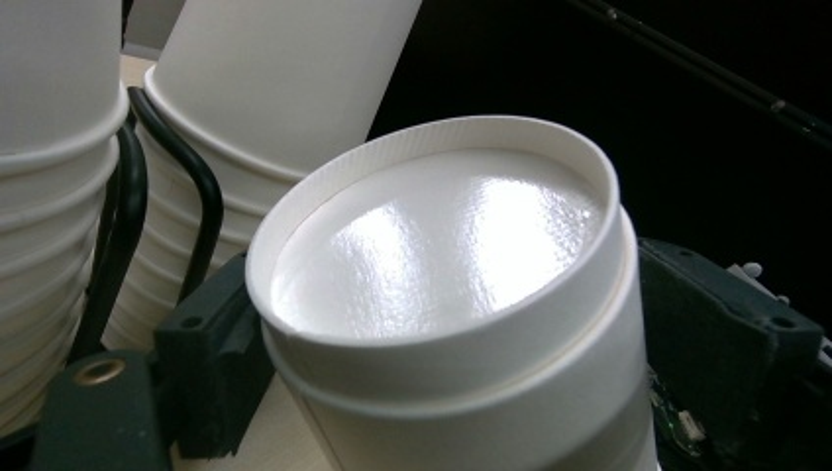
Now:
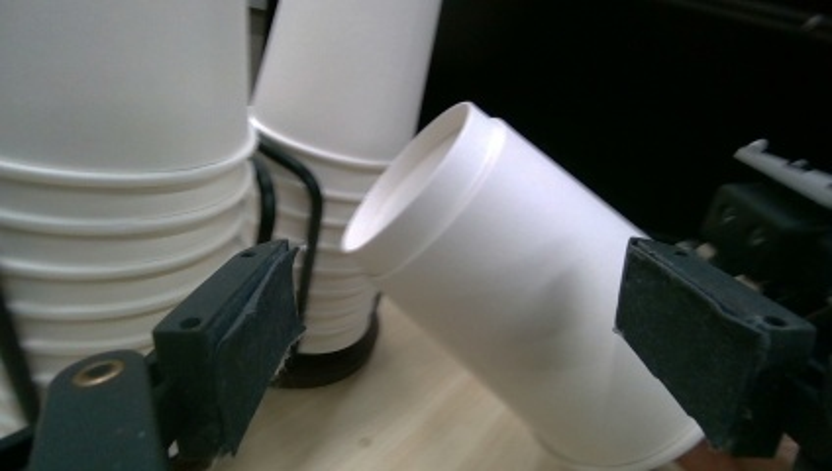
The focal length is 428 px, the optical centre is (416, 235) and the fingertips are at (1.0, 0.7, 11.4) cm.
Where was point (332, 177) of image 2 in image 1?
[240, 182]
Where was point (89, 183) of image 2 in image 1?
out of view
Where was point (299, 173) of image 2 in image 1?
[193, 171]
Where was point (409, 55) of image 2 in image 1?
[371, 50]
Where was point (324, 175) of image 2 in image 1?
[229, 177]
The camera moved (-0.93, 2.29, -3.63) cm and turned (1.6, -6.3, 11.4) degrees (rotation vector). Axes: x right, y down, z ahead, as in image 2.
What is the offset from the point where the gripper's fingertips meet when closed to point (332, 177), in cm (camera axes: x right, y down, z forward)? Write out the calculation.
In image 1: (240, 182)
Lens distortion: small
With the camera's turn undone = (240, 182) rotated by (-1.6, 6.3, -11.4) degrees = (287, 226)
Shift in y = 226 - 177 = 49 px
Pixels from centre = 226 - 235 = -9 px
Depth = (focal length · move down - pixels from centre · move ahead) / shift = (428 · 2.29 - (-9) · (-3.63)) / 49 = (980.12 - 32.67) / 49 = 947.45 / 49 = 19.3 cm
Right of the camera = (x - centre x) · depth / focal length = (332 - 416) · 19.3 / 428 = -3.8 cm
Down from the camera = (y - centre y) · depth / focal length = (177 - 235) · 19.3 / 428 = -2.6 cm
Offset = (right, down, depth) - fingertips = (-3.8, -2.6, 19.3) - (1.0, 0.7, 11.4) = (-4.8, -3.3, 7.9) cm
Between the fingers? no
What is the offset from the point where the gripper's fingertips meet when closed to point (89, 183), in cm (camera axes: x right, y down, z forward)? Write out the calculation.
In image 1: out of view, so can't triangulate
Estimated depth ≈ 10.3 cm
Right of the camera = (x - centre x) · depth / focal length = (89 - 416) · 10.3 / 428 = -7.9 cm
Down from the camera = (y - centre y) · depth / focal length = (183 - 235) · 10.3 / 428 = -1.3 cm
Offset = (right, down, depth) - fingertips = (-7.9, -1.3, 10.3) - (1.0, 0.7, 11.4) = (-8.9, -2.0, -1.1) cm
Between the fingers? no
